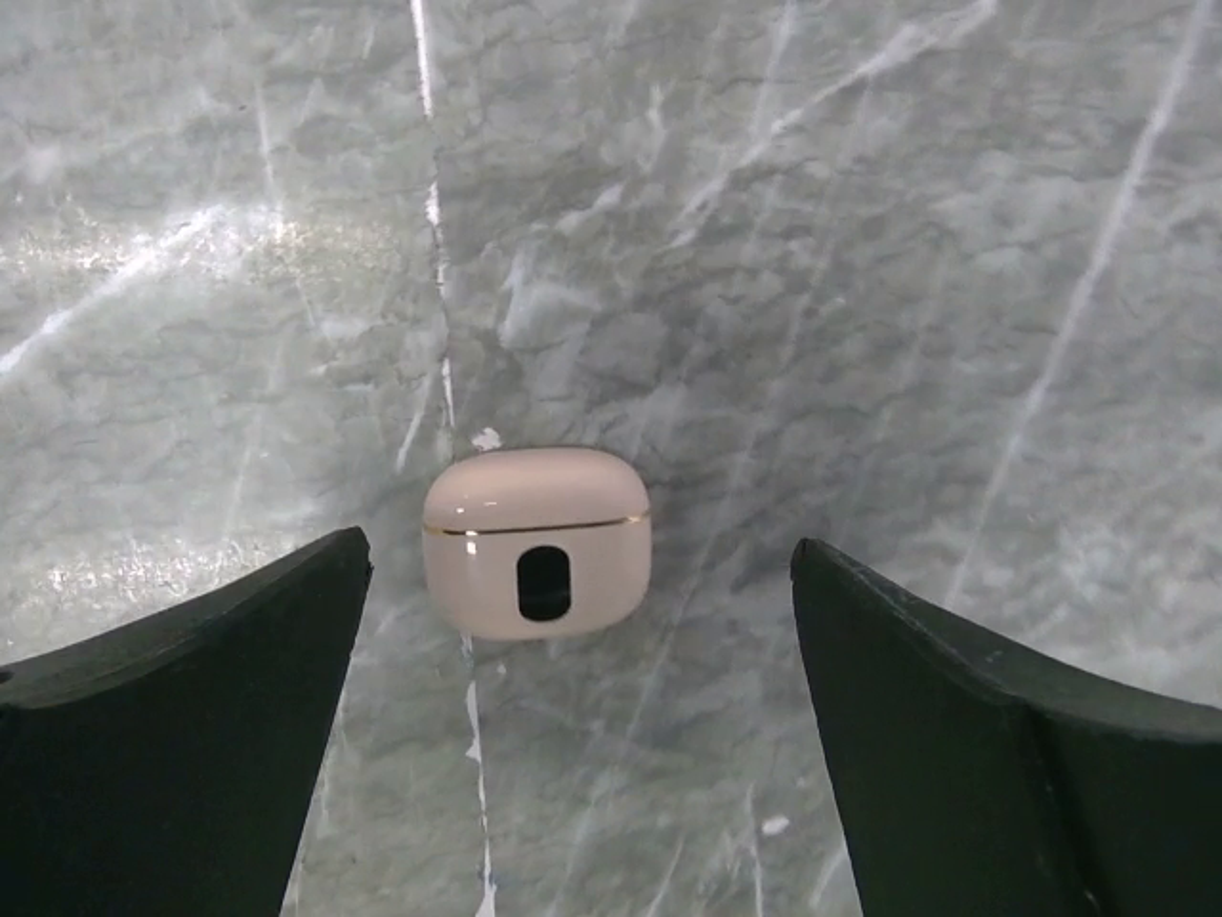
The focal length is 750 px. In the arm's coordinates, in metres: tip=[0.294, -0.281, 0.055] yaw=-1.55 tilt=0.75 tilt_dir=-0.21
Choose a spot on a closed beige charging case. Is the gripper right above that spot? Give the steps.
Closed beige charging case: pixel (537, 568)
Going straight down, the gripper lands at: (564, 527)
Error right in the image ≈ -0.006 m
Error up in the image ≈ -0.009 m
Image right, in the arm's axes = (cos(yaw), sin(yaw)) = (cos(-1.55), sin(-1.55)) = (0.021, -1.000)
Image up, in the arm's axes = (-sin(yaw), cos(yaw)) = (1.000, 0.021)
Move = error right × image right + error up × image up = -0.006 × (0.021, -1.000) + (-0.009) × (1.000, 0.021) = (-0.009, 0.006) m
New position = tip + move = (0.294, -0.281) + (-0.009, 0.006) = (0.285, -0.275) m
Distance to move = √((-0.009)² + 0.006²) = 0.011 m
Lined up (within 0.02 m)? 0.011 < 0.02, so yes
